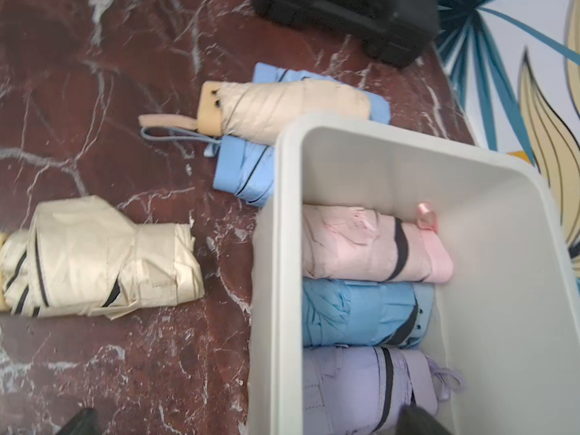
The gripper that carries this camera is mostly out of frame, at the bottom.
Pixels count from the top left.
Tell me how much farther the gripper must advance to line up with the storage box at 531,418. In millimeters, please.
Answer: 95 mm.
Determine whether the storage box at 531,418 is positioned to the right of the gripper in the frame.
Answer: Yep.
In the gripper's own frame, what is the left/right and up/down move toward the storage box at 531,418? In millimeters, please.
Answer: Right by 197 mm and down by 126 mm.
